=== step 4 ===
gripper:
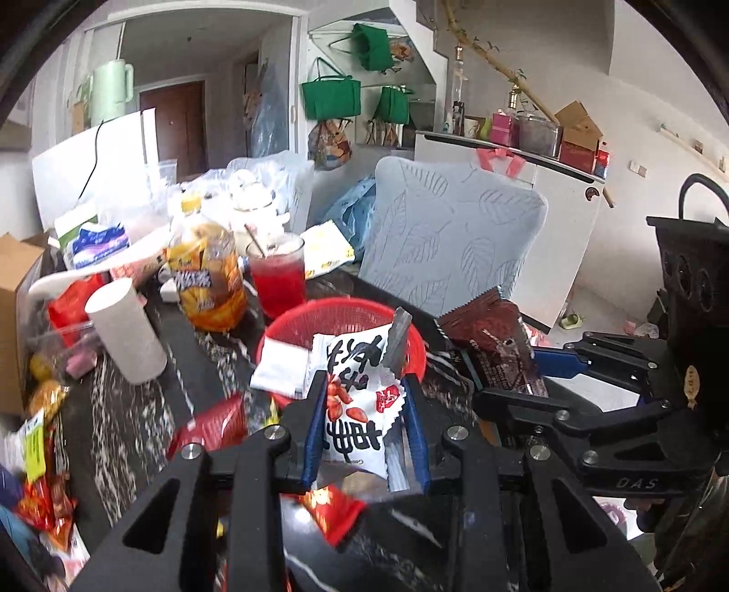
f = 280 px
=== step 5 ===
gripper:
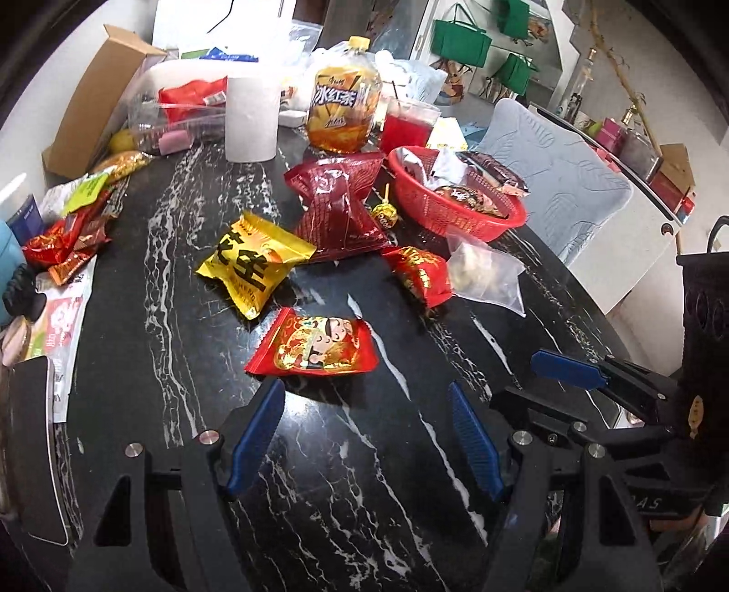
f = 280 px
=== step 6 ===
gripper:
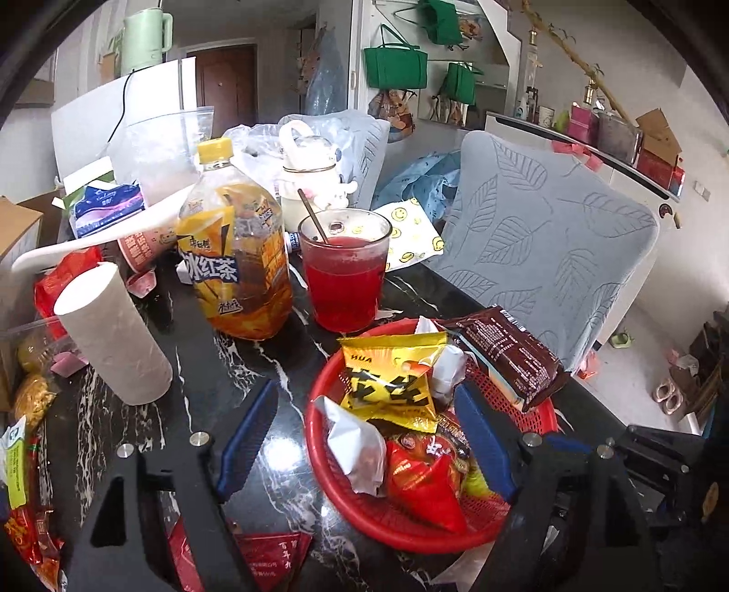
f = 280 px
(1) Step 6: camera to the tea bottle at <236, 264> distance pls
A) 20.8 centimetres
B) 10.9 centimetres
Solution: A
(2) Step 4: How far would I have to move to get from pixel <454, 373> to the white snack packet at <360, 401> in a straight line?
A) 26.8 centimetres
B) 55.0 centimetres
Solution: A
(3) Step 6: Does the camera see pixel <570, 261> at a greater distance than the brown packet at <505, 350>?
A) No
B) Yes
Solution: B
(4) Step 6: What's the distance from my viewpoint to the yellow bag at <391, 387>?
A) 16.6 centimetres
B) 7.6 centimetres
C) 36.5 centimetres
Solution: A
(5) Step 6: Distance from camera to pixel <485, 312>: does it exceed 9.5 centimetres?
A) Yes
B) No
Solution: A
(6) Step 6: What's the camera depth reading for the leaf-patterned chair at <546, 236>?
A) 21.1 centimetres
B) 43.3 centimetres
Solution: B
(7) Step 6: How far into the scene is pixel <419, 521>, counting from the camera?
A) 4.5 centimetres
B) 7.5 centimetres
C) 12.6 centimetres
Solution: C
